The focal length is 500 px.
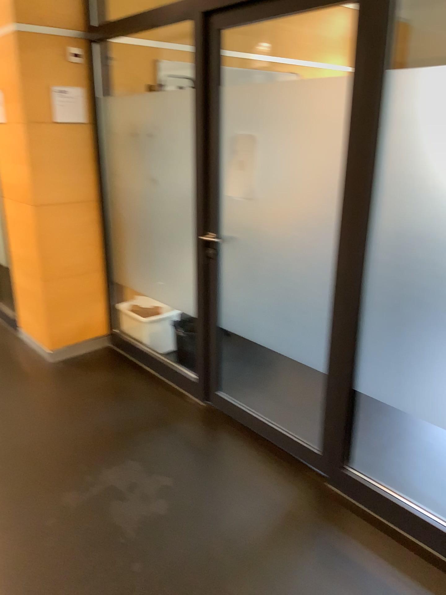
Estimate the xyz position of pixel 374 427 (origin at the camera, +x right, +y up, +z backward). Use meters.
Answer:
(0.77, -0.70, -2.53)

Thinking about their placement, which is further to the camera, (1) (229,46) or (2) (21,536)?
(1) (229,46)

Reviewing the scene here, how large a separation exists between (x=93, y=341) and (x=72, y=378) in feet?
1.34

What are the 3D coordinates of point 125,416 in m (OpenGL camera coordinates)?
(-0.55, -0.71, -2.81)

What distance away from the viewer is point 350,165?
5.97 feet

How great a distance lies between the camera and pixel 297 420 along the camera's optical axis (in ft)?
8.91

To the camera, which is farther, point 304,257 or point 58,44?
point 58,44

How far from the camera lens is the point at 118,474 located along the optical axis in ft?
7.66

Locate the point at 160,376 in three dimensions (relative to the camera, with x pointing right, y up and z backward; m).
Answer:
(-0.40, -0.56, -3.24)

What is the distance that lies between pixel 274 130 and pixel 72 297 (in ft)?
6.58

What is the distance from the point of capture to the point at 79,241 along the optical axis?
3.39 meters

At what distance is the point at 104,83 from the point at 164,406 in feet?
6.83

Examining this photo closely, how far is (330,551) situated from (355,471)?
386 mm

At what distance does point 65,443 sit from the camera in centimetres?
255

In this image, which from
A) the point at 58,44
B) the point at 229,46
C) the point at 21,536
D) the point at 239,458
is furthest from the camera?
the point at 229,46

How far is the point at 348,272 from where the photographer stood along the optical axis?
197 centimetres

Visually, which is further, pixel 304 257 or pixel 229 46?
pixel 229 46

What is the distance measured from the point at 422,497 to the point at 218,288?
1.41 m

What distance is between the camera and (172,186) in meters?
2.89

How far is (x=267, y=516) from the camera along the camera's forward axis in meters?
2.09

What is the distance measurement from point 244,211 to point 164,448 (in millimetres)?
1261

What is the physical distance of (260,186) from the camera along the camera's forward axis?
89.9 inches

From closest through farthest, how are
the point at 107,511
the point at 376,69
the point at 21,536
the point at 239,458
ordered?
the point at 376,69
the point at 21,536
the point at 107,511
the point at 239,458
